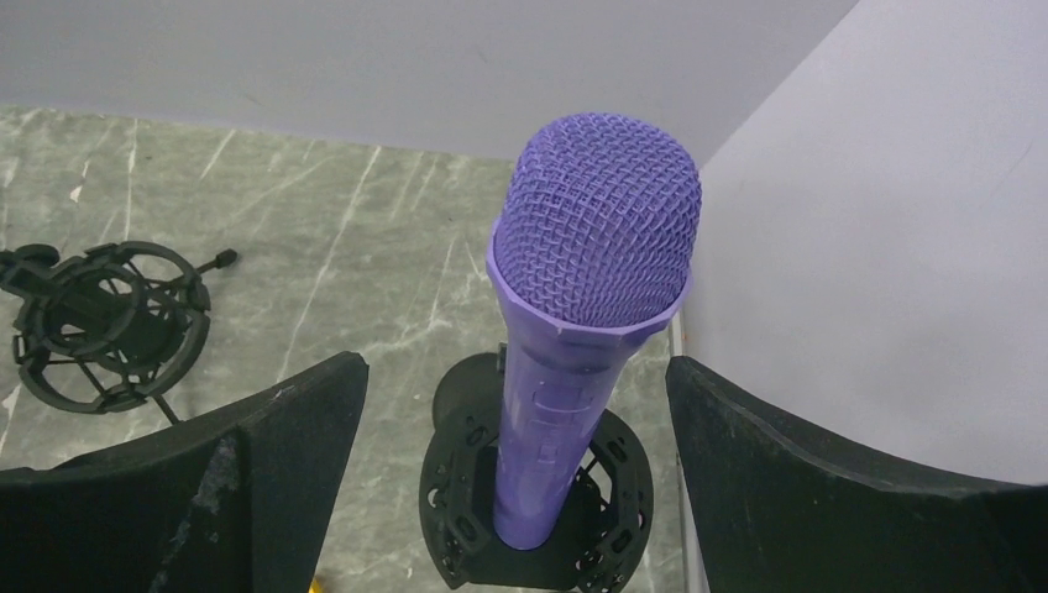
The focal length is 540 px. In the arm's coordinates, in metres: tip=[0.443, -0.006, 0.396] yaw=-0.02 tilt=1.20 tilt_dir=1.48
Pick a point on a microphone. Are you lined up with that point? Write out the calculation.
Microphone: pixel (591, 246)
Spot straight below the gripper: (513, 361)
Error right in the picture ~ 0.009 m
Error up in the picture ~ 0.013 m
Picture right, in the arm's axes = (cos(yaw), sin(yaw)) = (cos(-0.02), sin(-0.02)) = (1.000, -0.020)
Picture up, in the arm's axes = (-sin(yaw), cos(yaw)) = (0.020, 1.000)
Move = error right * picture right + error up * picture up = 0.009 * (1.000, -0.020) + 0.013 * (0.020, 1.000) = (0.009, 0.013) m
Target = tip + move = (0.443, -0.006) + (0.009, 0.013) = (0.452, 0.007) m
Distance to move = sqrt(0.009**2 + 0.013**2) = 0.016 m
Lined up (within 0.02 m)? 0.016 < 0.02, so yes
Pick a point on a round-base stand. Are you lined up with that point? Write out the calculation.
Round-base stand: pixel (587, 559)
Spot straight below the gripper: (513, 361)
Error right in the picture ~ 0.050 m
Error up in the picture ~ -0.066 m
Picture right, in the arm's axes = (cos(yaw), sin(yaw)) = (cos(-0.02), sin(-0.02)) = (1.000, -0.020)
Picture up, in the arm's axes = (-sin(yaw), cos(yaw)) = (0.020, 1.000)
Move = error right * picture right + error up * picture up = 0.050 * (1.000, -0.020) + (-0.066) * (0.020, 1.000) = (0.049, -0.067) m
Target = tip + move = (0.443, -0.006) + (0.049, -0.067) = (0.492, -0.073) m
Distance to move = sqrt(0.049**2 + (-0.067)**2) = 0.083 m
Lined up (within 0.02 m)? 0.083 >= 0.02, so no
